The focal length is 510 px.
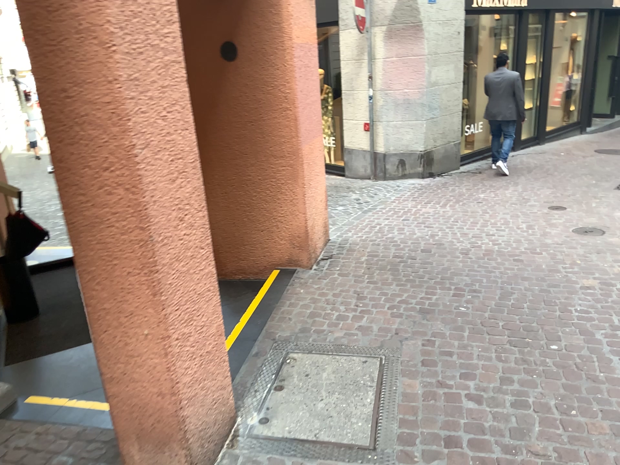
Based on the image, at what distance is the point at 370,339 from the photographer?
3.08 metres

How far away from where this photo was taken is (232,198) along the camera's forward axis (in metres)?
4.25

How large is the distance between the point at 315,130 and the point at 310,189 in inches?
19.9

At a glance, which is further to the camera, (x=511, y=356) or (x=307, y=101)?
(x=307, y=101)

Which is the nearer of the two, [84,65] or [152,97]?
[84,65]

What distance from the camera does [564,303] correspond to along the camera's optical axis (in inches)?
137

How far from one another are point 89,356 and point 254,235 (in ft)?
5.17

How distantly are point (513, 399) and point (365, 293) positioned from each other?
4.80 feet

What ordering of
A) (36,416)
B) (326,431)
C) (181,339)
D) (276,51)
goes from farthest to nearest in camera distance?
(276,51) > (36,416) > (326,431) > (181,339)

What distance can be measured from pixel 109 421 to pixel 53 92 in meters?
1.55

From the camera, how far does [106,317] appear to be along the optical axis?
182cm

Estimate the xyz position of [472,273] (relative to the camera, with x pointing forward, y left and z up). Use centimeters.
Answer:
(404, -132, -32)

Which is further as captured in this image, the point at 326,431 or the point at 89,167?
the point at 326,431

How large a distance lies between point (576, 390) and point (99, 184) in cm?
234

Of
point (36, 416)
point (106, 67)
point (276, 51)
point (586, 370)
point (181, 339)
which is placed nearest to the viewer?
point (106, 67)

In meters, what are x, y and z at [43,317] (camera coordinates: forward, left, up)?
(3.98, 2.03, -0.66)

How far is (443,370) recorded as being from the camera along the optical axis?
2709mm

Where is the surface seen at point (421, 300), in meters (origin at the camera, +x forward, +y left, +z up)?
(3.59, -0.81, -0.47)

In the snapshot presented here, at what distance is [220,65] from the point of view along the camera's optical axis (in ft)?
12.8

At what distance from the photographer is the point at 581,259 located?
14.1ft

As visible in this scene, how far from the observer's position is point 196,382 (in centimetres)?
196

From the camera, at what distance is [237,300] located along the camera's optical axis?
13.1ft

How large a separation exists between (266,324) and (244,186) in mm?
1325
